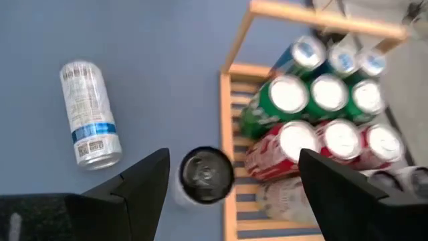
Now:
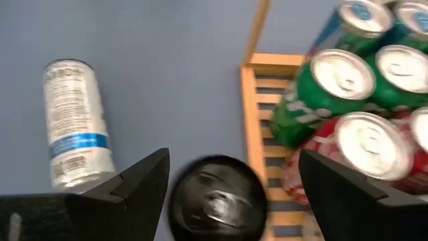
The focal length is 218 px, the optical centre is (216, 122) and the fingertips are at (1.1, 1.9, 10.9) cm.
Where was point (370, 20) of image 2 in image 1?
[310, 57]
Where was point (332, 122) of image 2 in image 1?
[279, 126]
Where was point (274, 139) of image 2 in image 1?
[241, 132]
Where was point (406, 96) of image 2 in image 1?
[326, 112]
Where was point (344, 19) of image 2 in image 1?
[293, 55]
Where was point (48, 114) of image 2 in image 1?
[68, 106]
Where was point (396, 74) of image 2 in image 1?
[322, 96]
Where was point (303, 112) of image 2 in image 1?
[261, 117]
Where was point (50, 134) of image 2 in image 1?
[72, 122]
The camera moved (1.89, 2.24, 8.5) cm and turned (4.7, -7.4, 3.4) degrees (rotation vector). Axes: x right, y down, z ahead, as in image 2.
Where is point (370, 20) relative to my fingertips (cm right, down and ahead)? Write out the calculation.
Same point in image 1: (310, 57)
Lens distortion: small
With the camera's turn undone = (310, 57) rotated by (-4.7, 7.4, -3.4) degrees = (339, 66)
Shift in y = 66 − 20 = 46 px
Pixels from centre = 66 − 122 = -56 px
Depth = (focal length × move down − pixels from centre × move ahead) ÷ shift = (218 × 2.24 − (-56) × 8.5) ÷ 46 = (488.32 − (-476)) ÷ 46 = 964.32 ÷ 46 = 21.0 cm
Right of the camera ≈ 15.1 cm
Down from the camera ≈ -10.0 cm
From the fingertips = (right, down, depth) − fingertips = (15.1, -10.0, 21.0) − (1.1, 1.9, 10.9) = (14.0, -11.9, 10.1) cm
Is that point where the fingertips would close? no
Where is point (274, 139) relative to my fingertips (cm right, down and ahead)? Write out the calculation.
Same point in image 1: (241, 132)
Lens distortion: small
With the camera's turn undone = (241, 132) rotated by (-4.7, 7.4, -3.4) degrees = (272, 148)
Shift in y = 148 − 139 = 9 px, too small to triangulate
Depth by eye ≈ 28.7 cm
Right of the camera = (x − centre x) × depth ÷ focal length = (274 − 216) × 28.7 ÷ 218 = 7.6 cm
Down from the camera = (y − centre y) × depth ÷ focal length = (139 − 122) × 28.7 ÷ 218 = 2.2 cm
From the fingertips = (right, down, depth) − fingertips = (7.6, 2.2, 28.7) − (1.1, 1.9, 10.9) = (6.5, 0.3, 17.8) cm
Is that point where the fingertips would close? no
